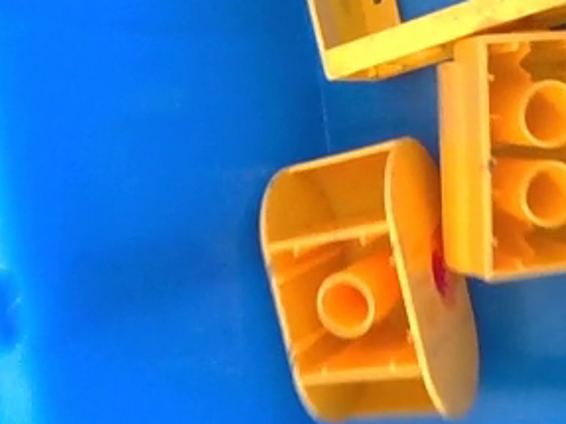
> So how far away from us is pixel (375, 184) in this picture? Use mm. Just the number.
178
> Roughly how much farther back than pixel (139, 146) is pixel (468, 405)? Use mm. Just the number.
31
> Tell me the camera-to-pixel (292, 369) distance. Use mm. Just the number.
172
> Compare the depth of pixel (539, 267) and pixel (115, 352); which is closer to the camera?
pixel (115, 352)
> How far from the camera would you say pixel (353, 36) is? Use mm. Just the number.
183
